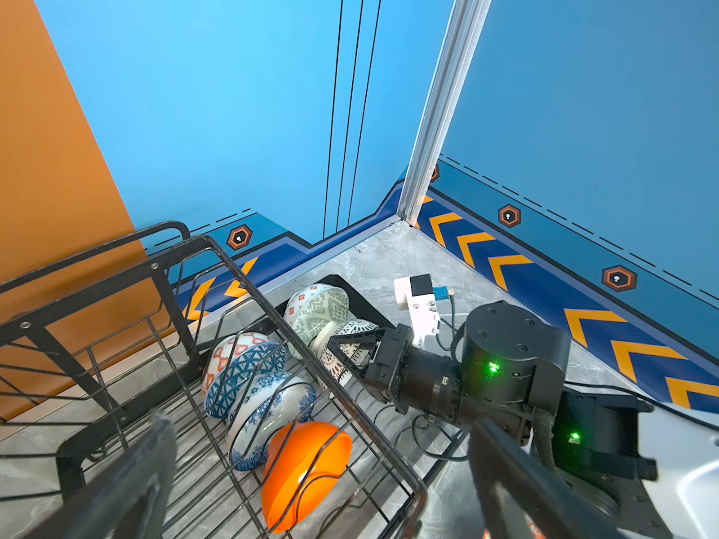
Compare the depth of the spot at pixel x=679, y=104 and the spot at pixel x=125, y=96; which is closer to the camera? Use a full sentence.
Looking at the spot at pixel x=679, y=104 and the spot at pixel x=125, y=96, the camera sits closer to the spot at pixel x=125, y=96.
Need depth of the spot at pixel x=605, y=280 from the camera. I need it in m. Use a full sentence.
Along the camera's viewing axis, the spot at pixel x=605, y=280 is 0.583 m out.
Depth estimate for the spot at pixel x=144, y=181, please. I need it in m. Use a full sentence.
The camera is separated from the spot at pixel x=144, y=181 by 0.332 m.
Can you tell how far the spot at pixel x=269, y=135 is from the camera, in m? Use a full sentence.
The spot at pixel x=269, y=135 appears at a camera distance of 0.421 m.
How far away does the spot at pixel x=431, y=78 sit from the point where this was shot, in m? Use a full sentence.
The distance between the lens and the spot at pixel x=431, y=78 is 0.611 m.
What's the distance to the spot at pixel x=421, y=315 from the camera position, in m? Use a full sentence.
The estimated depth of the spot at pixel x=421, y=315 from the camera is 0.365 m.
